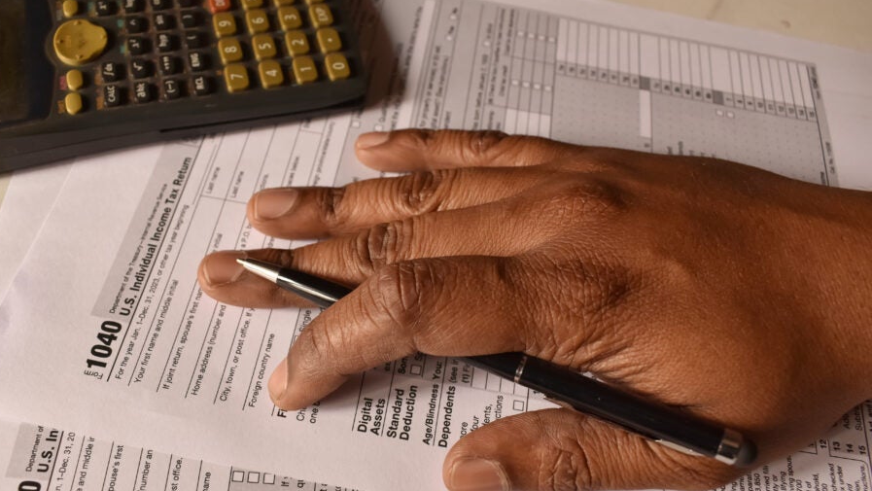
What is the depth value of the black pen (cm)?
Maybe 23.9 centimeters.
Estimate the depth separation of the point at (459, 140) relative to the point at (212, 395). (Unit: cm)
The point at (459, 140) sits 4.9 centimeters further back.
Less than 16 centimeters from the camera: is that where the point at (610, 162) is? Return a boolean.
false
